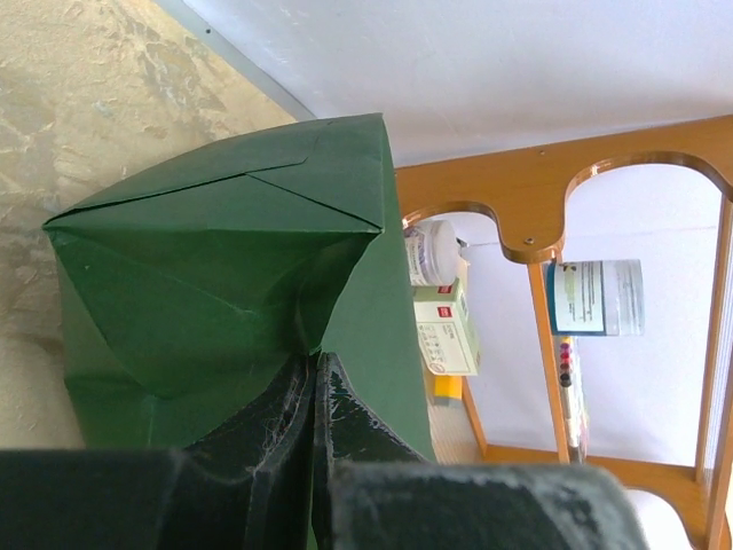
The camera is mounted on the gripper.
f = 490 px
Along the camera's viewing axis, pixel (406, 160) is 50.4 centimeters out.
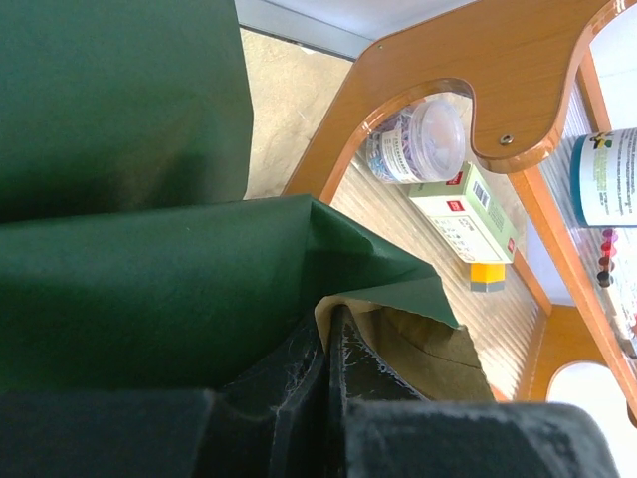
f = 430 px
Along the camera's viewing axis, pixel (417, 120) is 29.8 centimeters out.
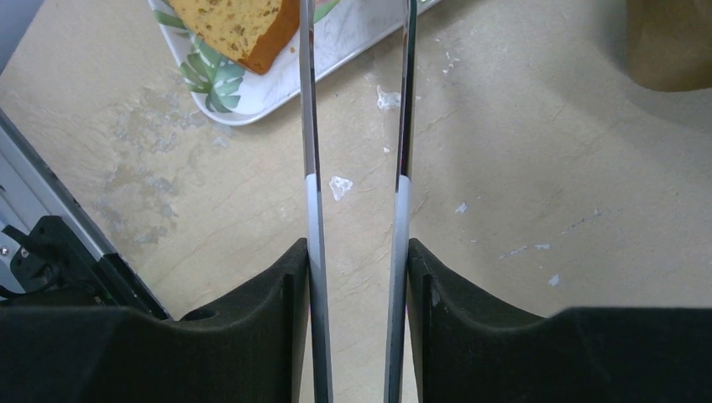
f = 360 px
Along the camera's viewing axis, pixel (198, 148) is 29.1 centimeters out.
